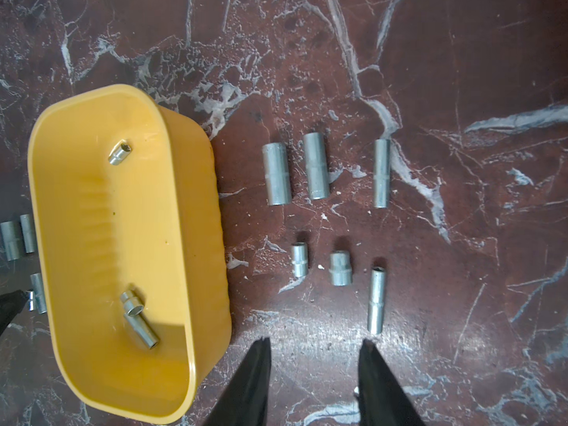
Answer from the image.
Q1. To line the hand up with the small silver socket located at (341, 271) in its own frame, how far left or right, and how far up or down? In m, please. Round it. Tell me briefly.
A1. Move 0.02 metres right and 0.05 metres down.

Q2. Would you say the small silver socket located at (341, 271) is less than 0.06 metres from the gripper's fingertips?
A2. no

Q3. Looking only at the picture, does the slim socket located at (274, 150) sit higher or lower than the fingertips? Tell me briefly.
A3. The slim socket located at (274, 150) is higher in the picture.

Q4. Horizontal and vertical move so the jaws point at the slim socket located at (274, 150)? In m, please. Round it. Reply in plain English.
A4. Needs 0.03 metres left and 0.03 metres up to point at the slim socket located at (274, 150).

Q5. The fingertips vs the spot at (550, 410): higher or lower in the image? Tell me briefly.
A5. The fingertips are higher in the image.

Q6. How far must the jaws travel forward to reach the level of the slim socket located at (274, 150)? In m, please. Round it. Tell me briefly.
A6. Around 0.14 metres forward.

